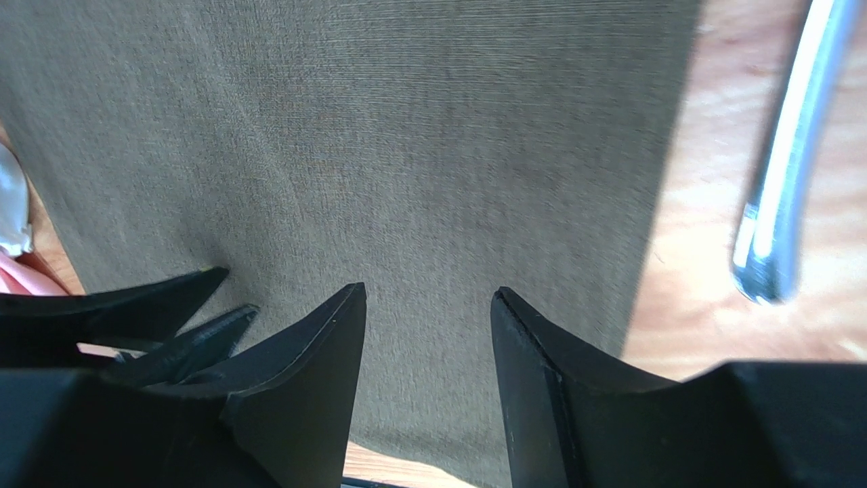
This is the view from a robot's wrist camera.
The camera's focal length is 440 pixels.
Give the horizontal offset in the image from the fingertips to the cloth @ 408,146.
Left by 1 cm

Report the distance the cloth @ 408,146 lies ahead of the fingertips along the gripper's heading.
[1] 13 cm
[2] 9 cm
2

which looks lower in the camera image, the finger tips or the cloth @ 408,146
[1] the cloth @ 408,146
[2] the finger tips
2

